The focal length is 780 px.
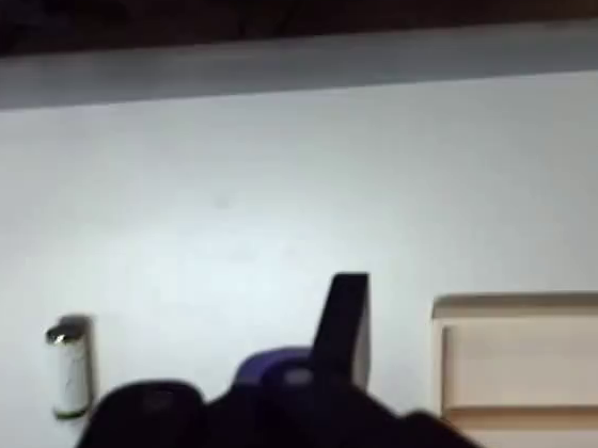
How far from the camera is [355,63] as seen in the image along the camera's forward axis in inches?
20.66

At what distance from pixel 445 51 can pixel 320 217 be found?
14.3 cm

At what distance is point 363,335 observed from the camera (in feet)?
0.455

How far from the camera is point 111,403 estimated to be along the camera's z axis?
0.113m

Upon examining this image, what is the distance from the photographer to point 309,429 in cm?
10.5

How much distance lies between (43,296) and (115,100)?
0.490ft

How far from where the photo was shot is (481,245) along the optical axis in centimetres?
54.2

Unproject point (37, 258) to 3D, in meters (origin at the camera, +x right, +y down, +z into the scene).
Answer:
(-0.177, 0.024, 0.585)

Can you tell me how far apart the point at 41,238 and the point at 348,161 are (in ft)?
0.719

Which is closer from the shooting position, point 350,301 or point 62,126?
point 350,301

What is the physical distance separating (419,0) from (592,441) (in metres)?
0.823

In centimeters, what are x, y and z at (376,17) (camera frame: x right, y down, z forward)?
(12.2, -32.3, 121.8)

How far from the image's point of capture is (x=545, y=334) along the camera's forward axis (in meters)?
0.544

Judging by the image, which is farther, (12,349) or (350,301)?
(12,349)

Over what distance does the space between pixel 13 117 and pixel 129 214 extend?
0.097 metres

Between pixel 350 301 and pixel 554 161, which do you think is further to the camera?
pixel 554 161

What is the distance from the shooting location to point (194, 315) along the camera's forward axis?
0.581 meters

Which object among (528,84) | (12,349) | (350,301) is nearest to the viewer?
(350,301)

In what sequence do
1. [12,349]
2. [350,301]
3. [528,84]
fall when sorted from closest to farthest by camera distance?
1. [350,301]
2. [528,84]
3. [12,349]

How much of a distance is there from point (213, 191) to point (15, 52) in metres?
0.160

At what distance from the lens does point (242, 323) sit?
0.578 m

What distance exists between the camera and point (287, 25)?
1240mm

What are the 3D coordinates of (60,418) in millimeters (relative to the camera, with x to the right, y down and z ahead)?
(-166, 139, 600)
